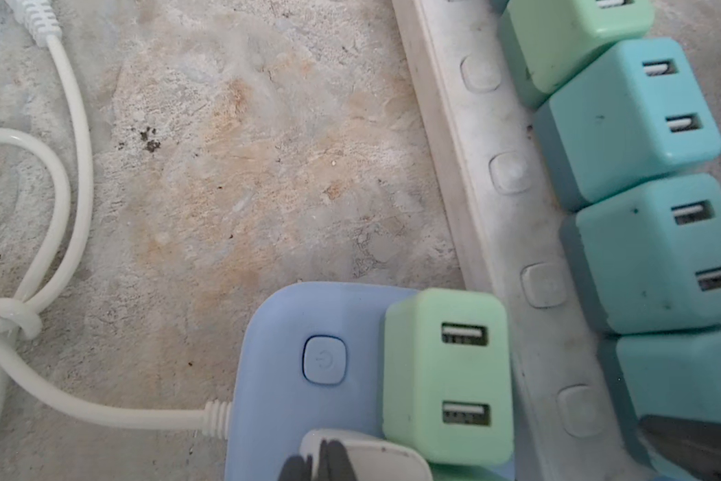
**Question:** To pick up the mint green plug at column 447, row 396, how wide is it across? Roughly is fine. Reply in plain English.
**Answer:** Edge to edge, the mint green plug at column 447, row 396 spans 34 mm.

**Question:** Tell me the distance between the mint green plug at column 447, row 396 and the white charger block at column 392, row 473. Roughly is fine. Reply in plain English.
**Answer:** As the crow flies, the mint green plug at column 447, row 396 to the white charger block at column 392, row 473 is 24 mm.

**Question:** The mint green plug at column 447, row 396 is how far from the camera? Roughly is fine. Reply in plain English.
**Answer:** The distance between the camera and the mint green plug at column 447, row 396 comes out to 117 mm.

